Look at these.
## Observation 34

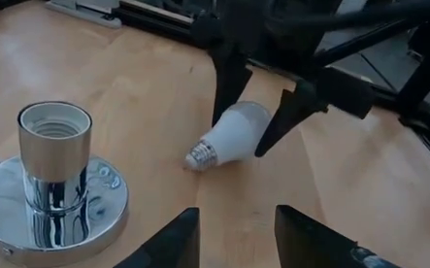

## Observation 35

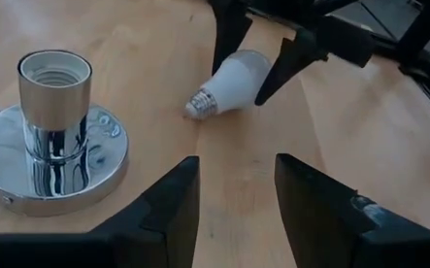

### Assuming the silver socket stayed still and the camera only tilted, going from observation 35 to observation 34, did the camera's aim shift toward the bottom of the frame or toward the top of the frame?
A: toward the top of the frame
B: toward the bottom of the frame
A

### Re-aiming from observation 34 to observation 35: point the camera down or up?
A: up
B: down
B

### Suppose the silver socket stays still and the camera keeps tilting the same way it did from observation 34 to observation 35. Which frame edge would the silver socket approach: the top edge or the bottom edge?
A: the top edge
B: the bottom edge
A

